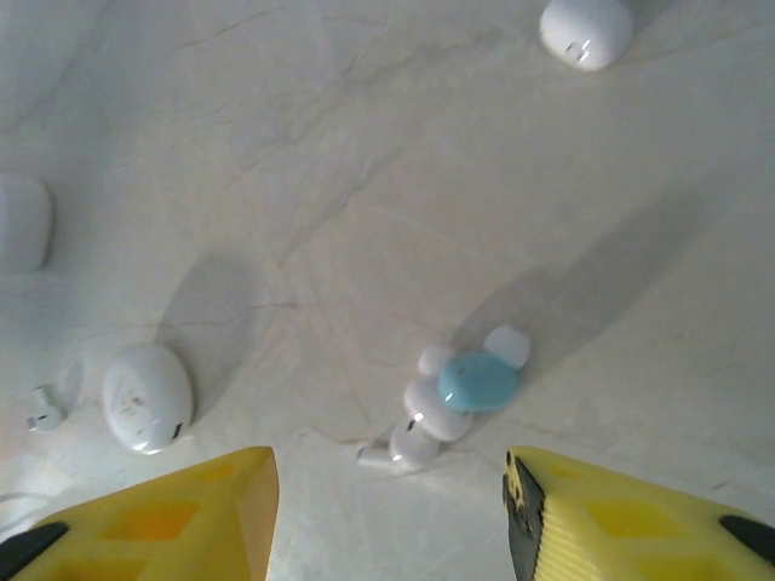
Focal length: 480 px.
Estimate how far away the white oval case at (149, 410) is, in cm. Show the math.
Actual span ≈ 4.7 cm
Edges: (138, 345), (156, 452)
Span in pixels = √((156 - 138)² + (452 - 345)²) = 109 px
Distance from the camera = focal length · actual span / span in pixels = 480 · 4.7 / 109 = 20.7 cm
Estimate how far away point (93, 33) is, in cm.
24.3
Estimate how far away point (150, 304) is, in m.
0.229
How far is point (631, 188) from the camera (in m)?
0.117
